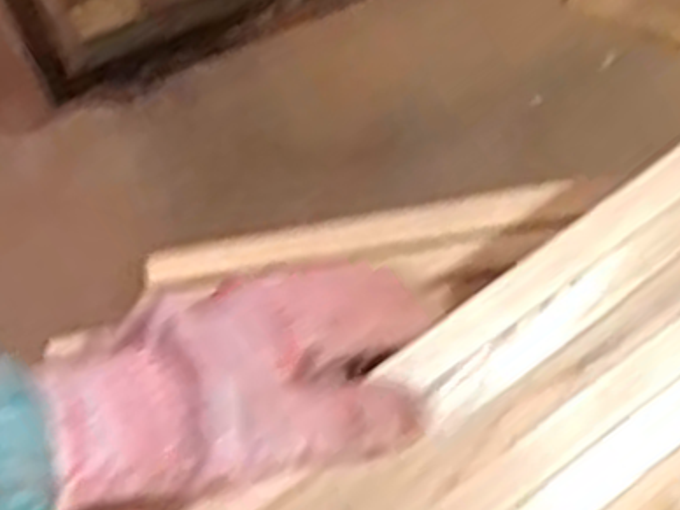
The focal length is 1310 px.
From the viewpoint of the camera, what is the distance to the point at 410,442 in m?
0.461

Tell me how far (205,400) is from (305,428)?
0.123 feet

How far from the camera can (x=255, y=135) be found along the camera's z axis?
158.5 cm

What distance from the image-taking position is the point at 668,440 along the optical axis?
467 millimetres

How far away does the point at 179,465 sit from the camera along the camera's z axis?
43.7 cm

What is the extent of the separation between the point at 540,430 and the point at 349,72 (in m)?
1.128

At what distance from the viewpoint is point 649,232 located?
1.659ft

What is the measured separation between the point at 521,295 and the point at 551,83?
3.617 feet

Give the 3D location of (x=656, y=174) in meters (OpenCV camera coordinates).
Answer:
(0.125, -0.032, 0.522)

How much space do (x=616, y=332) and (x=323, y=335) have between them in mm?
112

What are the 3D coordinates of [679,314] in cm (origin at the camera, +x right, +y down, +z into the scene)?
(12.7, 2.2, 49.0)

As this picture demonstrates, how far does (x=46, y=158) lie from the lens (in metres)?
1.595

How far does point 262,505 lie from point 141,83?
44.95 inches

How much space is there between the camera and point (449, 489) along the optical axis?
0.464m

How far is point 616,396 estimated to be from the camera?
476mm

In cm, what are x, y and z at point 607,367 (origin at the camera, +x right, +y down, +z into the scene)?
(9.9, 4.1, 48.2)

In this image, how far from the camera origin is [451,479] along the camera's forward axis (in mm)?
466

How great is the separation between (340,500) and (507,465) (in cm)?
6.1
